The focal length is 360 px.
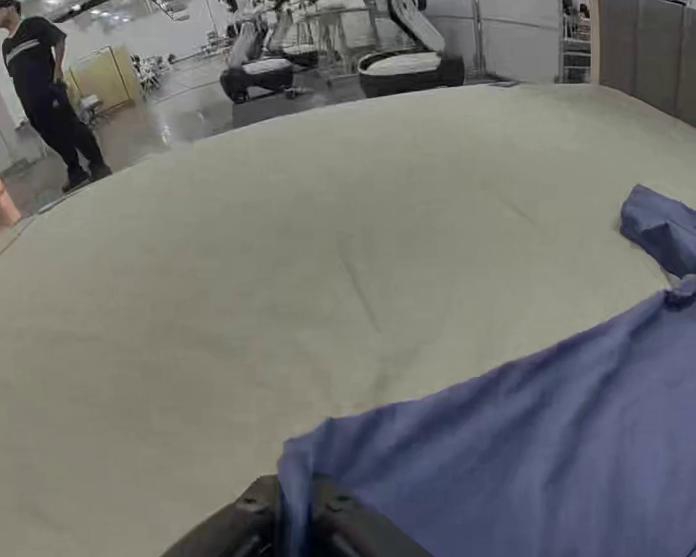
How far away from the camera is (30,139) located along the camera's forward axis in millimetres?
4335

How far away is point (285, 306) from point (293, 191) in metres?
0.230

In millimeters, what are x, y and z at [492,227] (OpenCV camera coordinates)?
(154, -57, 370)

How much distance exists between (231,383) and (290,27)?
16.529ft

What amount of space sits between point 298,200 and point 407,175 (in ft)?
0.496

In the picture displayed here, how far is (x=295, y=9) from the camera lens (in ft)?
12.057

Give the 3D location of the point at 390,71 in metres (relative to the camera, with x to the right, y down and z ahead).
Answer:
(0.316, -1.362, 2.172)

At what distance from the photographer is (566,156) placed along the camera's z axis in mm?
505

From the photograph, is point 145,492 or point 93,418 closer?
point 145,492

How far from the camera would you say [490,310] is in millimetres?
282

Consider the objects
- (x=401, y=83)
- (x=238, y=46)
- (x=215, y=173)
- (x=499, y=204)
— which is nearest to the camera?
(x=499, y=204)

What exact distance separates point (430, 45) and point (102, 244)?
252.5 cm

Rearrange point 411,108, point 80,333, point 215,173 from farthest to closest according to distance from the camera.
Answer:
point 411,108 > point 215,173 > point 80,333

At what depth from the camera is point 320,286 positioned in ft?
1.074

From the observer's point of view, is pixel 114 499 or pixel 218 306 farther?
pixel 218 306

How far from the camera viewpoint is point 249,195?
501mm

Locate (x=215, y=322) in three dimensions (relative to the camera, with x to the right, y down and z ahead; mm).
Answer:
(-118, 39, 307)

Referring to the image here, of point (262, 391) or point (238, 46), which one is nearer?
point (262, 391)

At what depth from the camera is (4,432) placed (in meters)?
0.223

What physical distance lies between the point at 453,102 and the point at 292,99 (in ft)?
8.786

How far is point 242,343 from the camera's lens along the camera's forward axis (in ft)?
0.935

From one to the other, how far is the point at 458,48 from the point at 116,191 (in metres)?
3.643

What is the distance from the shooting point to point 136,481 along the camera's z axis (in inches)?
7.60
